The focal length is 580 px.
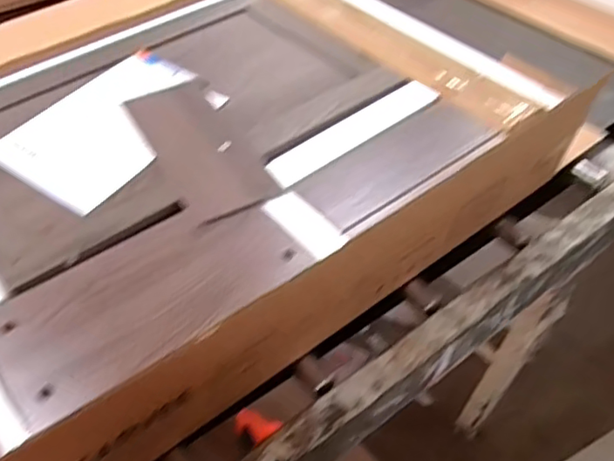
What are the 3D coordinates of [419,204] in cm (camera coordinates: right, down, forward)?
(12.2, -2.7, 66.7)

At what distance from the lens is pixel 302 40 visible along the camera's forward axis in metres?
0.97

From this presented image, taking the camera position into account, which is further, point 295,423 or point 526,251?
point 526,251

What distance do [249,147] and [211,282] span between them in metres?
0.23

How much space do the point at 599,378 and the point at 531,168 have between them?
105.4 cm

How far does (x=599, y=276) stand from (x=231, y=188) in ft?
5.05

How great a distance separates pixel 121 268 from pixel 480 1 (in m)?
1.09

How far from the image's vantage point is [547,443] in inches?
55.05

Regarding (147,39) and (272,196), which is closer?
(272,196)

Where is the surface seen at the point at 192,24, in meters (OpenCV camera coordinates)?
(-0.198, -0.345, 0.999)

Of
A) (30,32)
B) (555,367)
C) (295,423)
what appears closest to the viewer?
(295,423)

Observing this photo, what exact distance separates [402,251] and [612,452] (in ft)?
3.54

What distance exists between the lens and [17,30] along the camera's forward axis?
1.33m

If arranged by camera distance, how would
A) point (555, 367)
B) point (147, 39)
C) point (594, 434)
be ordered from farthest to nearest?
point (555, 367), point (594, 434), point (147, 39)

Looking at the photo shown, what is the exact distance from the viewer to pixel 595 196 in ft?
3.24

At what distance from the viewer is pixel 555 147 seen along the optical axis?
34.12 inches

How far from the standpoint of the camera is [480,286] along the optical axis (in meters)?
0.83

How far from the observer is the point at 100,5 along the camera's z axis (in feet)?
4.46

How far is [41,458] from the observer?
0.47 meters

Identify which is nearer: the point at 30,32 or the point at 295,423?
the point at 295,423

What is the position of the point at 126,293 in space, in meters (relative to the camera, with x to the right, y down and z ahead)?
(-0.199, 0.070, 0.619)

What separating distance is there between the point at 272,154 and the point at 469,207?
0.867 feet

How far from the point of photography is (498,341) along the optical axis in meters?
1.21
